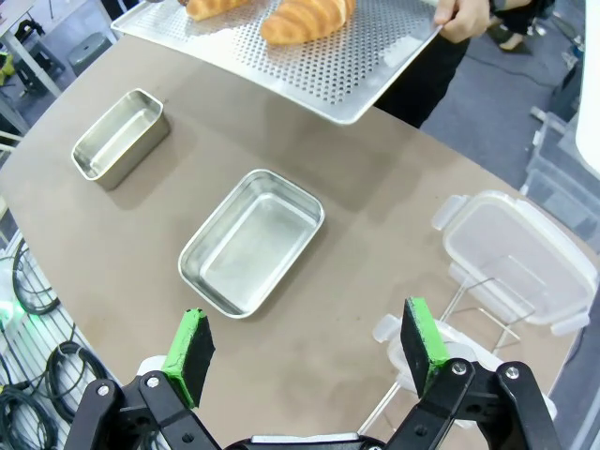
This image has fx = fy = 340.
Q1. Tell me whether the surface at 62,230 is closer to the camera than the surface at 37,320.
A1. Yes

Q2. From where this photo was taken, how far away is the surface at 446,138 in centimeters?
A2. 150.1

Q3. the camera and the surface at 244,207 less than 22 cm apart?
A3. No

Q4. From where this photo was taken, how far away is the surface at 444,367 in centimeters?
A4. 8.9

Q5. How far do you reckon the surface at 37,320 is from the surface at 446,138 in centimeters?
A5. 172.2

